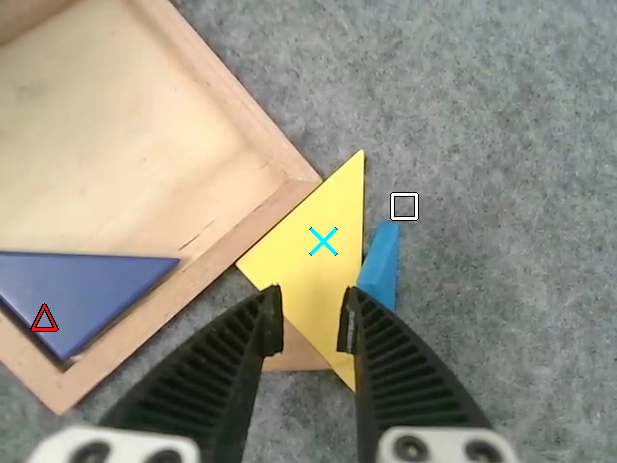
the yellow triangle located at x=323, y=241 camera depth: 0.171 m
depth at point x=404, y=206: 0.189 m
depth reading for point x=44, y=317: 0.140 m
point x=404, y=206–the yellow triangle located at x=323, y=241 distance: 0.043 m
